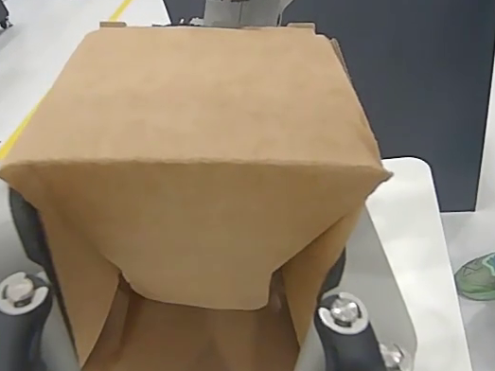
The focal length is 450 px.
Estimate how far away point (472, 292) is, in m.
1.18
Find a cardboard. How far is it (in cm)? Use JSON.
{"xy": [199, 174], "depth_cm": 9.7}
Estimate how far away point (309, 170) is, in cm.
9.5
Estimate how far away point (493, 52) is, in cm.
99.2
